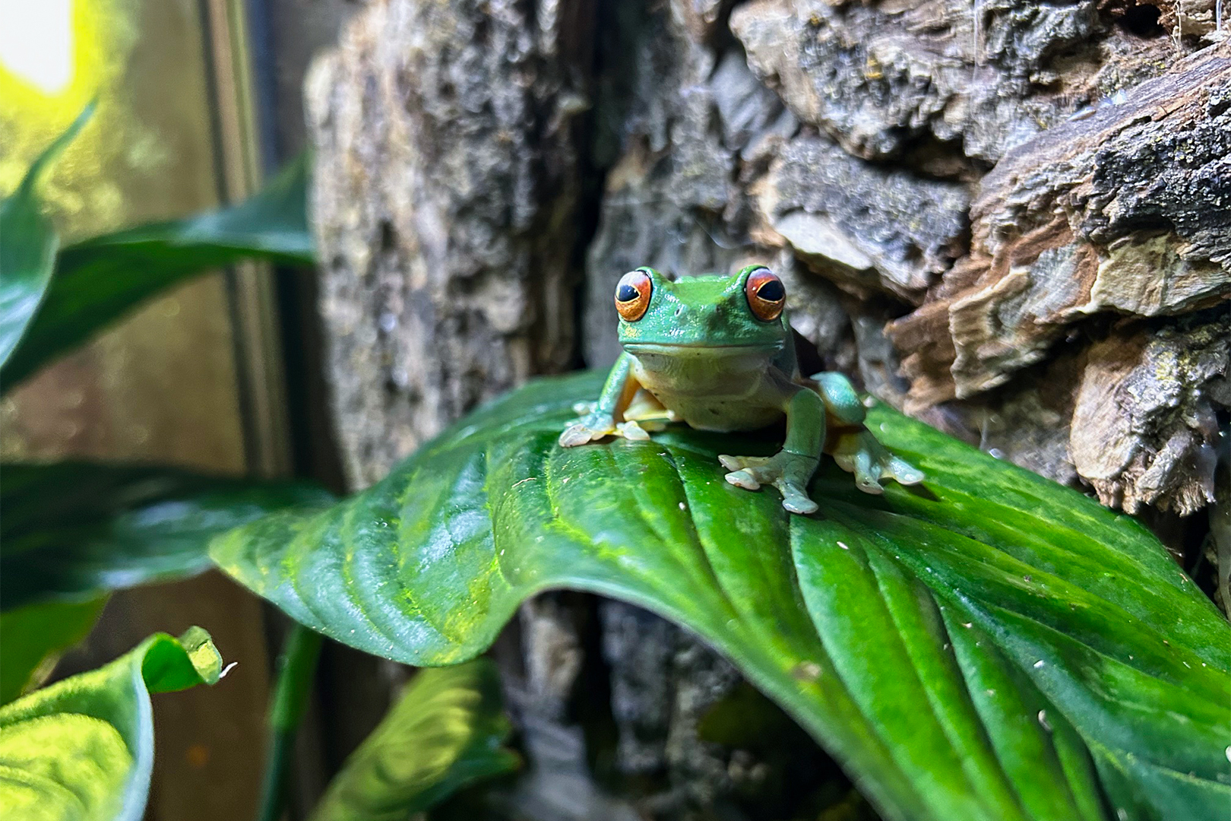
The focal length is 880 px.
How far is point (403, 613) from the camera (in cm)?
9.7
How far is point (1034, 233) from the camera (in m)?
0.12
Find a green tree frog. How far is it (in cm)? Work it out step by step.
Location: (730, 383)
Edge pixels: (619, 321), (922, 479)
Span in the image = sqrt((922 - 619)^2 + (479 - 321)^2) = 342 px
True span ≈ 4.6 cm
Depth = focal length * true span / span in the image = 880 * 4.6 / 342 = 11.8 cm
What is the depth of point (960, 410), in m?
0.14
